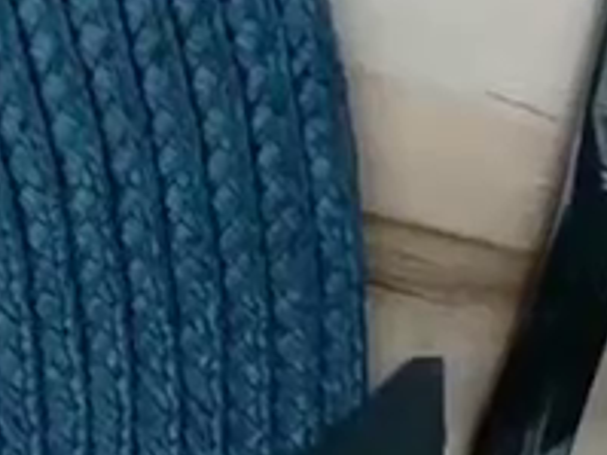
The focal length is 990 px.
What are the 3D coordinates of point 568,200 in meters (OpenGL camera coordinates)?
(0.028, 0.003, -0.103)

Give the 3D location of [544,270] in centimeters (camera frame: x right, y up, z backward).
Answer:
(2.6, -0.5, -10.5)

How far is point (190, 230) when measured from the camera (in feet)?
0.349

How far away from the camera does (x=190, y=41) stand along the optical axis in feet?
0.334

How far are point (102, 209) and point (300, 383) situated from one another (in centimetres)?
2.8

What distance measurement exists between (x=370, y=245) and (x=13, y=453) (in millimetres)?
46

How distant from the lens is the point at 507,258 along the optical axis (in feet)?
0.344

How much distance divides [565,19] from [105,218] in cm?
5.2

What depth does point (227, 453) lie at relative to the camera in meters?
0.112

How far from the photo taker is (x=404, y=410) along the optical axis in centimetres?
8.8

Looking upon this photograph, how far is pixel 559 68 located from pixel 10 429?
7.1 cm

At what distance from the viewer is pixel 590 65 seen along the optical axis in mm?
99

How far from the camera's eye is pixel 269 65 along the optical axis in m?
0.101

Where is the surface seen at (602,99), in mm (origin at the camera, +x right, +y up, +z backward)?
(31, 13, -100)

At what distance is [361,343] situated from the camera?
4.23 inches

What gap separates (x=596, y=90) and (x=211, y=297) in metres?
0.046

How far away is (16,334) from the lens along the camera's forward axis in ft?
0.365

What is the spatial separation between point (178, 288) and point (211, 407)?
1.4 centimetres
